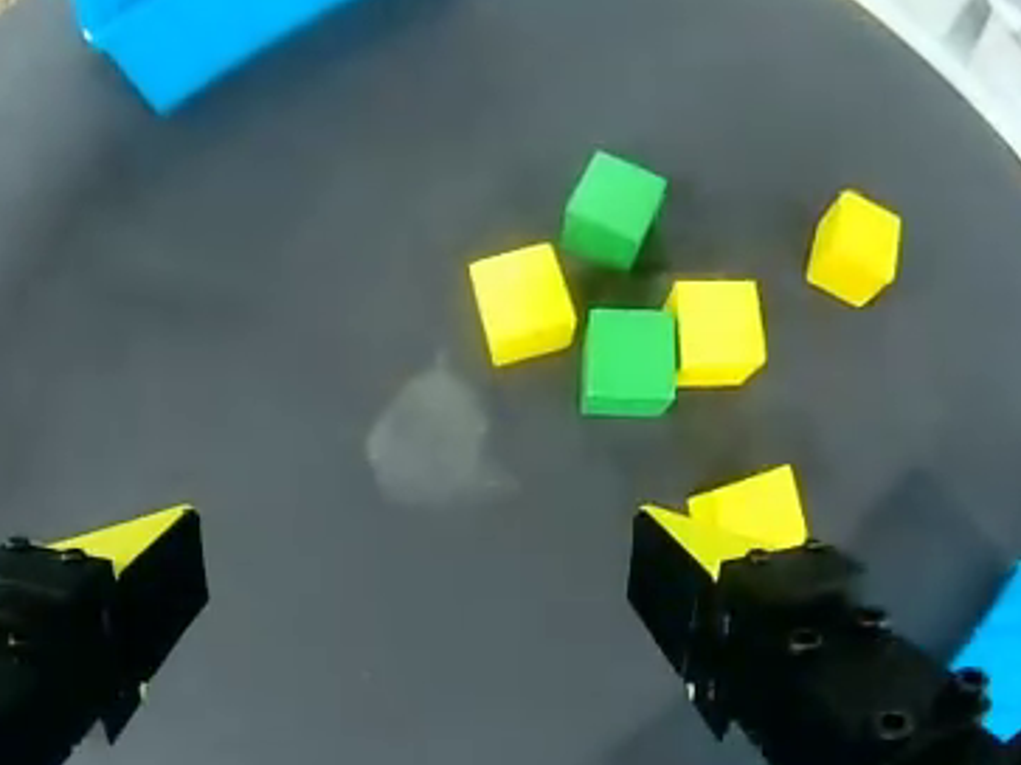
width across the green cube @ (617, 203) (cm)	3
